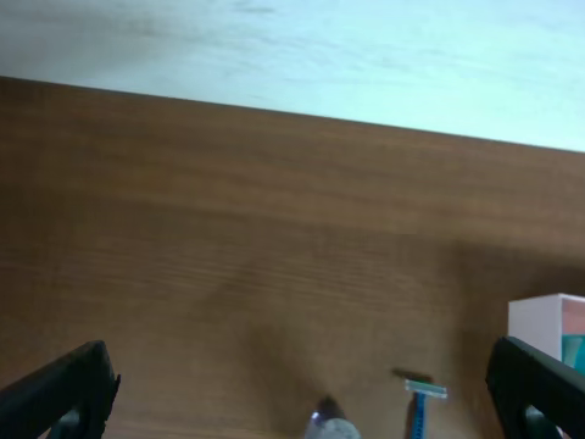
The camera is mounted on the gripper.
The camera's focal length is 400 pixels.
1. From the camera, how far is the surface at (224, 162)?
50.7 cm.
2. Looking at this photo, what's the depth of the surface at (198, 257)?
47.2 cm.
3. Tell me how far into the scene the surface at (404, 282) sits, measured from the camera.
46.7 cm.
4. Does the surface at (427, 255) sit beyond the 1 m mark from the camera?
No.
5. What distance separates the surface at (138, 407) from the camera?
42.5 cm.
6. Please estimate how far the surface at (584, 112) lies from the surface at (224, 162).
44.2 cm.
